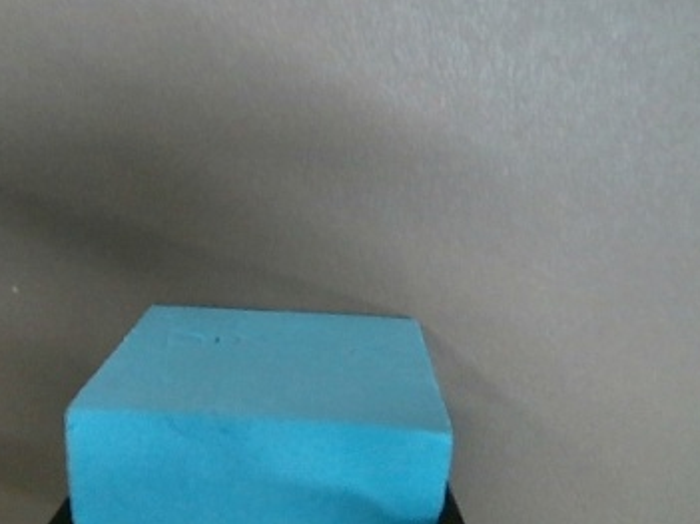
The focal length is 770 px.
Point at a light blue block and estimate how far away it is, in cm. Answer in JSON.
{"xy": [260, 455], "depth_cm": 12.3}
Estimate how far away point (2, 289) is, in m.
0.172
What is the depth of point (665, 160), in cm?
16.4
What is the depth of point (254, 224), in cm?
16.9
